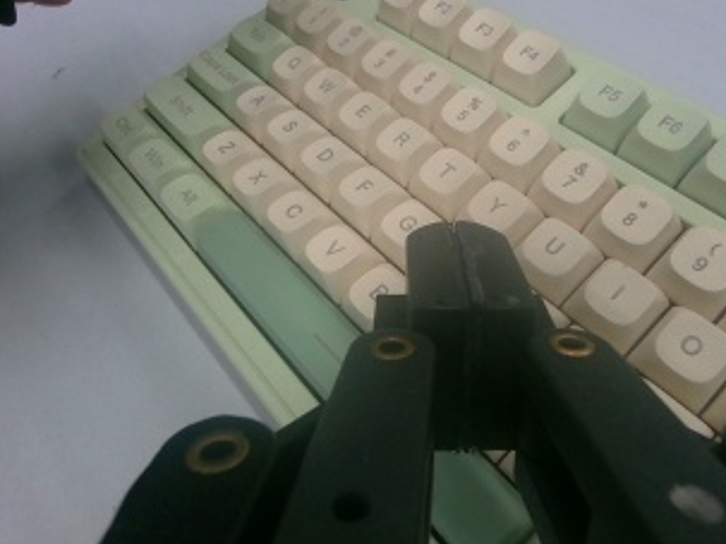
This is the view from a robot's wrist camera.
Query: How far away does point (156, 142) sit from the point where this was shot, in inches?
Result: 7 inches
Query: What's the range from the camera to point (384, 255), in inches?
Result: 6 inches
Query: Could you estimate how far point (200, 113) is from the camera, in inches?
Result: 7 inches
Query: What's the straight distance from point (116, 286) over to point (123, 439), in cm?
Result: 6 centimetres
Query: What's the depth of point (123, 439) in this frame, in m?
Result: 0.16 metres
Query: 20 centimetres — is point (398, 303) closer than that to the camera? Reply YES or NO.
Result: YES
